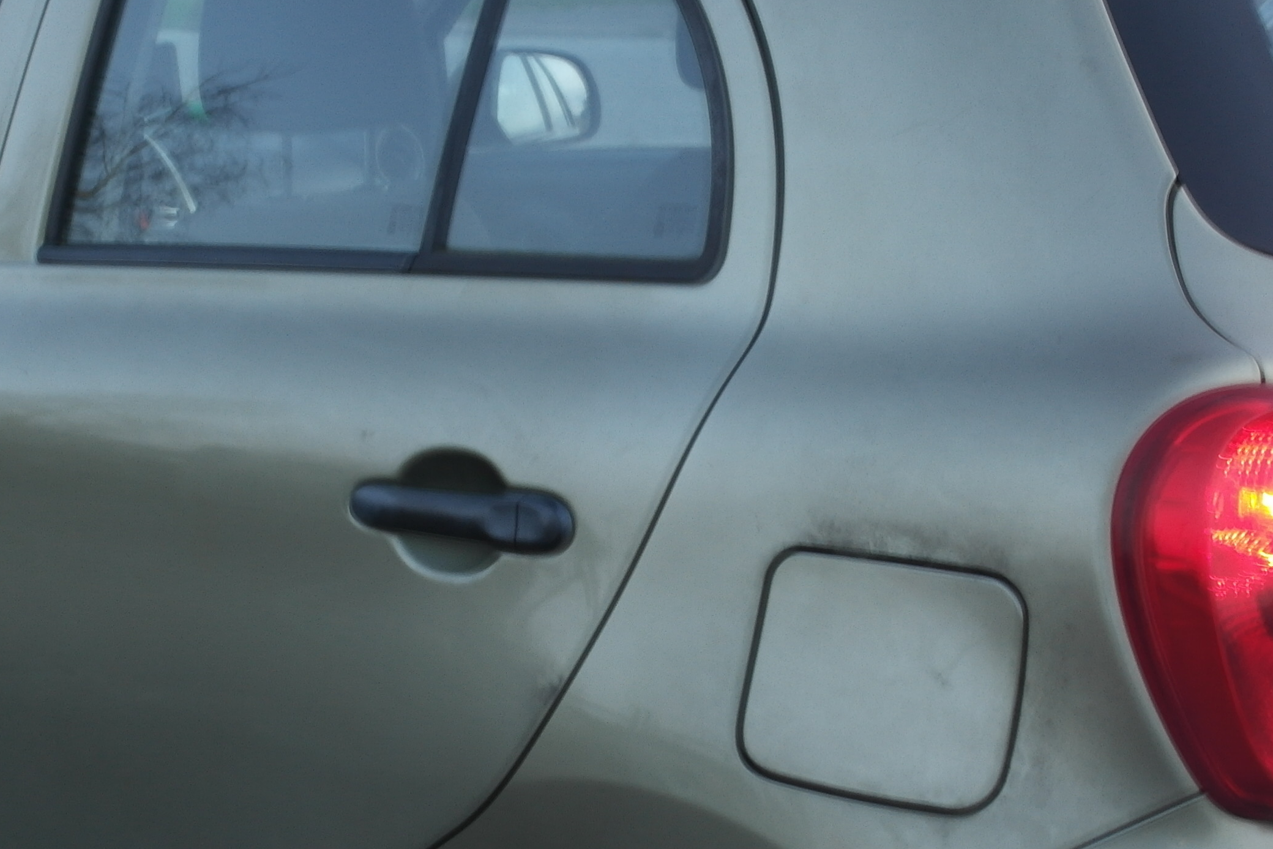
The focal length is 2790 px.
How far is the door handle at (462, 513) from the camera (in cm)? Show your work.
Opposite edges: (348, 505), (576, 523)
Physical span ≈ 16.7 cm
Apparent span = √((576 − 348)² + (523 − 505)²) = 229 px
Depth = focal length × physical span / apparent span = 2790 × 16.7 / 229 = 203.5 cm
